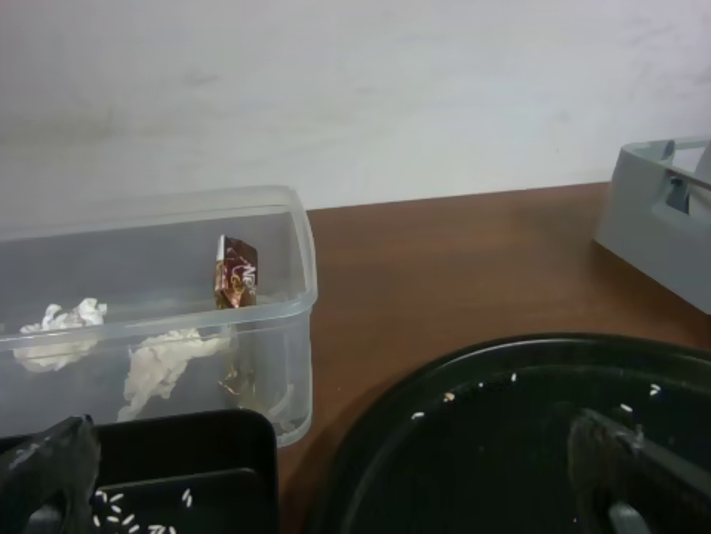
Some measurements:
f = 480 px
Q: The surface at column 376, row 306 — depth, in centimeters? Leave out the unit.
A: 43.9
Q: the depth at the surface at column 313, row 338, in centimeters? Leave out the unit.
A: 39.9
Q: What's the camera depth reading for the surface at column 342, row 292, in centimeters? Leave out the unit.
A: 45.7
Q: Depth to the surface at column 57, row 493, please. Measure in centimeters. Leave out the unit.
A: 7.9
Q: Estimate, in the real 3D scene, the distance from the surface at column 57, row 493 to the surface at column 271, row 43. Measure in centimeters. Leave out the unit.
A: 52.8
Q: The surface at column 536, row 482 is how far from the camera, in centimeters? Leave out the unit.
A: 27.5
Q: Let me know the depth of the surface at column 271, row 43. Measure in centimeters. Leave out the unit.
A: 52.3
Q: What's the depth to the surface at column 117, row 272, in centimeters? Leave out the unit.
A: 42.4
